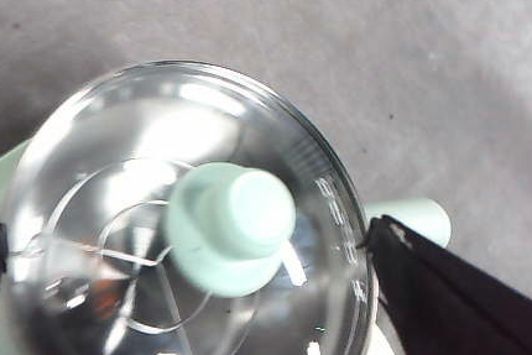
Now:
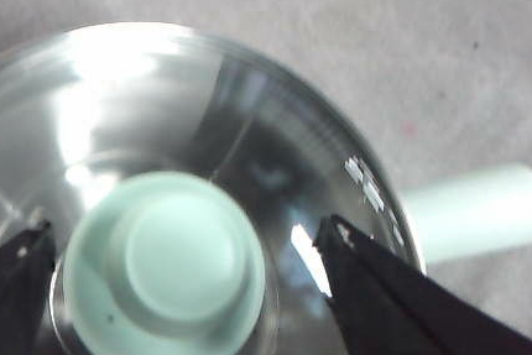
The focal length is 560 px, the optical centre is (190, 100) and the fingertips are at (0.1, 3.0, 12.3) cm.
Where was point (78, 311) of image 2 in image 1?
[175, 243]
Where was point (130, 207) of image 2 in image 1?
[221, 176]
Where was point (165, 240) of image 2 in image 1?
[250, 196]
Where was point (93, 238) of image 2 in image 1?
[188, 197]
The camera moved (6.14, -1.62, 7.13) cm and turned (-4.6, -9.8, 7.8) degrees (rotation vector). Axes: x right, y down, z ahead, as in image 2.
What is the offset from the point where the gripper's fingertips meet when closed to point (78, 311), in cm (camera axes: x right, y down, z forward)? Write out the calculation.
Same point in image 1: (175, 243)
Lens distortion: small
Corrected for the turn = (175, 243) rotated by (4.6, 9.8, -7.8) degrees = (287, 192)
Parallax in x = 287 - 78 = 209 px
Pixels from centre = 287 - 190 = 97 px
Depth = (focal length * move right - pixels from centre * move ahead) / parallax = (560 * 6.14 - 97 * 7.13) / 209 = (3438.4 - 691.61) / 209 = 2746.79 / 209 = 13.1 cm
Right of the camera = (x - centre x) * depth / focal length = (78 - 190) * 13.1 / 560 = -2.6 cm
Down from the camera = (y - centre y) * depth / focal length = (311 - 100) * 13.1 / 560 = 4.9 cm
From the fingertips = (right, down, depth) - fingertips = (-2.6, 4.9, 13.1) - (0.1, 3.0, 12.3) = (-2.7, 1.9, 0.8) cm
Between the fingers? no
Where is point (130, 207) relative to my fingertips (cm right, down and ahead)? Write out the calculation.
Same point in image 1: (221, 176)
Lens distortion: small
Corrected for the turn = (221, 176) rotated by (4.6, 9.8, -7.8) degrees = (325, 120)
Parallax in x = 325 - 130 = 195 px
Pixels from centre = 325 - 190 = 135 px
Depth = (focal length * move right - pixels from centre * move ahead) / parallax = (560 * 6.14 - 135 * 7.13) / 195 = (3438.4 - 962.55) / 195 = 2475.85 / 195 = 12.7 cm
Right of the camera = (x - centre x) * depth / focal length = (130 - 190) * 12.7 / 560 = -1.4 cm
Down from the camera = (y - centre y) * depth / focal length = (207 - 100) * 12.7 / 560 = 2.4 cm
From the fingertips = (right, down, depth) - fingertips = (-1.4, 2.4, 12.7) - (0.1, 3.0, 12.3) = (-1.5, -0.6, 0.4) cm
Between the fingers? maybe
